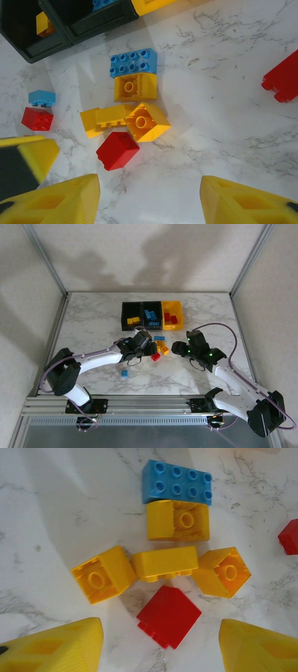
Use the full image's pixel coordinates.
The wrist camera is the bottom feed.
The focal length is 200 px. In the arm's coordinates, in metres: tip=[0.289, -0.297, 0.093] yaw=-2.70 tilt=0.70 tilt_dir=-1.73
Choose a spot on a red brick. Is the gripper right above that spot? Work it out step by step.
Red brick: pixel (168, 616)
Where the gripper would land: (121, 604)
Offset right in the picture ~ 0.030 m
Offset up in the picture ~ -0.005 m
Picture right, in the arm's axes = (cos(yaw), sin(yaw)) = (cos(-2.70), sin(-2.70)) = (-0.904, -0.427)
Picture up, in the arm's axes = (-sin(yaw), cos(yaw)) = (0.427, -0.904)
Move = offset right * picture right + offset up * picture up = 0.030 * (-0.904, -0.427) + (-0.005) * (0.427, -0.904) = (-0.029, -0.008) m
Target = tip + move = (0.289, -0.297) + (-0.029, -0.008) = (0.260, -0.305) m
Length of the move = sqrt((-0.029)**2 + (-0.008)**2) = 0.030 m
Lined up (within 0.02 m)? 0.030 >= 0.02, so no
